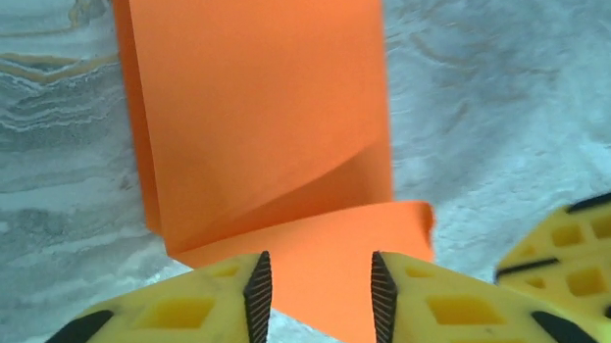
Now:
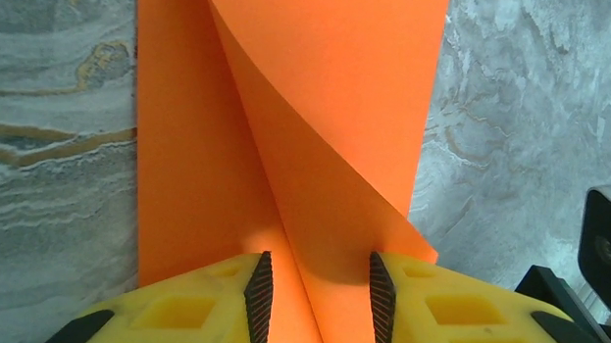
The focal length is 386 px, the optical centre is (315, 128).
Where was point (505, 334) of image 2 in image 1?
on the gripper
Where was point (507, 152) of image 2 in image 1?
[496, 54]
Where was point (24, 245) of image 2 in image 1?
[62, 139]
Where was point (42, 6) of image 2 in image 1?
out of view
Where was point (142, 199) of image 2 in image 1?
[138, 103]
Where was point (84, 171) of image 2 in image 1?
[91, 85]
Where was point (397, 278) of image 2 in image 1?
on the gripper
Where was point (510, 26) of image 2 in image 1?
out of view
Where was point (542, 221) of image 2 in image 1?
[573, 125]
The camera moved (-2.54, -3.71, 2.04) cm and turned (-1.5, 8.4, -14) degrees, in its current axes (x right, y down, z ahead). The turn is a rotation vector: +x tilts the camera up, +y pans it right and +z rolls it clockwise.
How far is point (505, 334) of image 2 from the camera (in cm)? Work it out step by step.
Same point in image 1: it moves with the camera, so can't triangulate
Depth by eye ≈ 5.6 cm
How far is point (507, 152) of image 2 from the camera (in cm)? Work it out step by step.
Same point in image 1: (496, 54)
Lens distortion: small
Corrected for the turn = (496, 54) rotated by (1.5, -8.4, 14) degrees = (445, 85)
Shift in y = 85 - 152 = -67 px
Pixels from centre = 85 - 128 = -43 px
Depth = (focal length · move down - pixels from centre · move ahead) / shift = (386 · (-3.71) - (-43) · 2.04) / (-67) = (-1432.06 - (-87.72)) / (-67) = -1344.34 / (-67) = 20.1 cm
